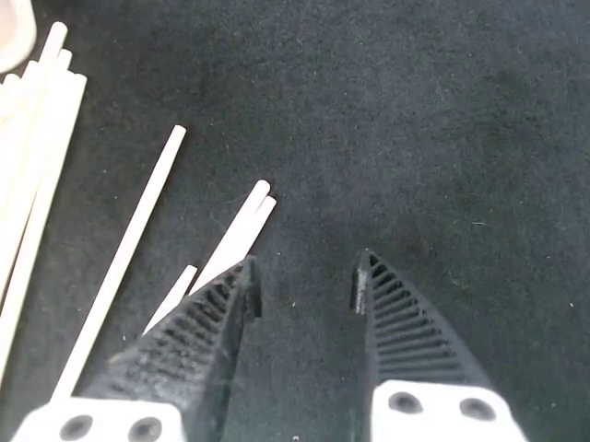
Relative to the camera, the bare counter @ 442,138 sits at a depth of seventeen centimetres.
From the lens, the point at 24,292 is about sixteen centimetres away.
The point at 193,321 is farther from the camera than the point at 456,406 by two centimetres.
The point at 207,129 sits seventeen centimetres from the camera.
